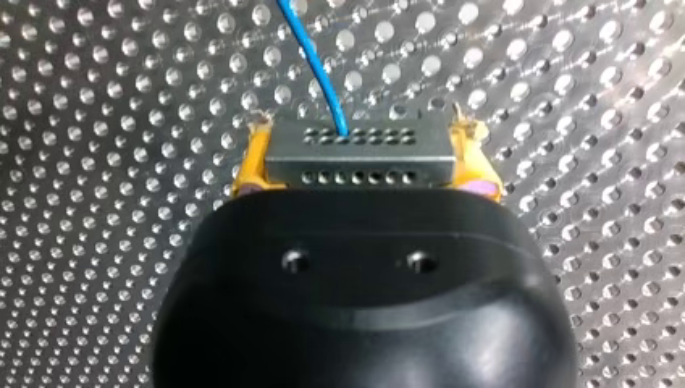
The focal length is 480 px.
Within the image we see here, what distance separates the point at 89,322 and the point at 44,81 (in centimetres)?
18.6

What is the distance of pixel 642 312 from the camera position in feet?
0.902

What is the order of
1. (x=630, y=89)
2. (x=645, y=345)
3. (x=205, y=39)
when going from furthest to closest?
(x=645, y=345) → (x=205, y=39) → (x=630, y=89)

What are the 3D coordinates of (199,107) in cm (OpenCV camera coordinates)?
(-8.1, -5.2, 27.5)

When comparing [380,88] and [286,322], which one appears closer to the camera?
[286,322]

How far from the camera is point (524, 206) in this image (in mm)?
262

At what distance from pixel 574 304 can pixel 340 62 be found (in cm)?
19.2

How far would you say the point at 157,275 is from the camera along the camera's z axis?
33.8 centimetres

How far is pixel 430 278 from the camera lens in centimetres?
7.4

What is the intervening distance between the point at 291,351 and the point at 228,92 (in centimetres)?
22.2

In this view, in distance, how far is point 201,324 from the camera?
7.5 cm

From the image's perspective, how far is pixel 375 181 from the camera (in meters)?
0.125

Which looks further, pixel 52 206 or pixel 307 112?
pixel 52 206

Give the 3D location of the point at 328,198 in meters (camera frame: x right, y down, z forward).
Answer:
(-0.002, 0.000, 0.093)

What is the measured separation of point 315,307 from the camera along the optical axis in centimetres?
7.0

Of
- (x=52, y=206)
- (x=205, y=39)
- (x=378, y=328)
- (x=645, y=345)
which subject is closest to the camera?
(x=378, y=328)

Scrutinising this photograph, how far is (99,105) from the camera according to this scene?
28.8 cm

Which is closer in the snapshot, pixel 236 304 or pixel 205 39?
pixel 236 304

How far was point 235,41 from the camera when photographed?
10.04 inches

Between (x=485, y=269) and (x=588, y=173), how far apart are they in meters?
0.201

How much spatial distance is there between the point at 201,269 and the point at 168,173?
0.236 m

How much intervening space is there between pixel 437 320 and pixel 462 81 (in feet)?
0.631

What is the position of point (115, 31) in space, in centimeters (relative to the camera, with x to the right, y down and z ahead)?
(-12.4, -9.2, 26.8)
